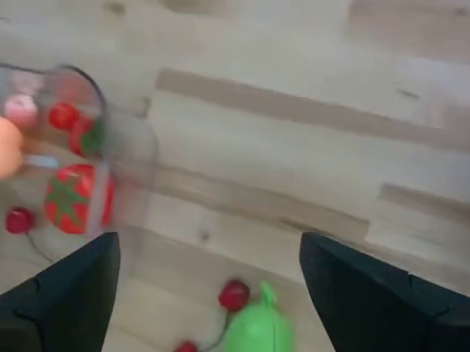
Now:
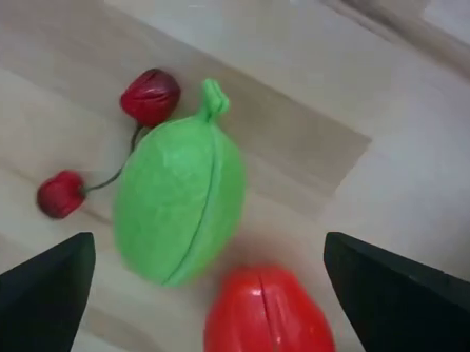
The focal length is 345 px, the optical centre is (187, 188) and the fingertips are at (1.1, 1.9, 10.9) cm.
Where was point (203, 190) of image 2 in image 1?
[271, 347]
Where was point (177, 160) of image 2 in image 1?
[256, 330]
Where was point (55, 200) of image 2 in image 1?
out of view
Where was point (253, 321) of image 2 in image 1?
out of view
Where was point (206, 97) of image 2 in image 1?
[264, 293]
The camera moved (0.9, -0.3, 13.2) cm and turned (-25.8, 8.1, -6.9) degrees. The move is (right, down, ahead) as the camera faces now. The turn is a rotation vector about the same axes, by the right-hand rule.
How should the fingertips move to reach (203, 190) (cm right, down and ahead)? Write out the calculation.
In image 1: (271, 347)
Lens distortion: small
With the camera's turn undone = (271, 347) rotated by (25.8, -8.1, 6.9) degrees = (206, 185)
Shift in y = 185 - 190 = -5 px, too small to triangulate
Depth by eye ≈ 11.4 cm
Right of the camera = (x - centre x) · depth / focal length = (203 - 187) · 11.4 / 345 = 0.5 cm
Down from the camera = (y - centre y) · depth / focal length = (190 - 188) · 11.4 / 345 = 0.1 cm
Offset = (right, down, depth) - fingertips = (0.5, 0.1, 11.4) - (1.1, 1.9, 10.9) = (-0.6, -1.8, 0.5) cm
If I closed now, would that point be between the fingertips? maybe
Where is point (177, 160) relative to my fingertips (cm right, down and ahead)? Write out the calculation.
In image 1: (256, 330)
Lens distortion: small
With the camera's turn undone = (256, 330) rotated by (25.8, -8.1, 6.9) degrees = (195, 170)
Shift in x = 195 - 177 = 18 px
Pixels from centre = 195 - 187 = 8 px
Depth = (focal length · move right - pixels from centre · move ahead) / shift = (345 · 0.9 - 8 · 13.2) / 18 = (310.5 - 105.6) / 18 = 204.9 / 18 = 11.4 cm
Right of the camera = (x - centre x) · depth / focal length = (177 - 187) · 11.4 / 345 = -0.3 cm
Down from the camera = (y - centre y) · depth / focal length = (160 - 188) · 11.4 / 345 = -0.9 cm
Offset = (right, down, depth) - fingertips = (-0.3, -0.9, 11.4) - (1.1, 1.9, 10.9) = (-1.4, -2.8, 0.5) cm
If I closed now, would that point be between the fingertips? no
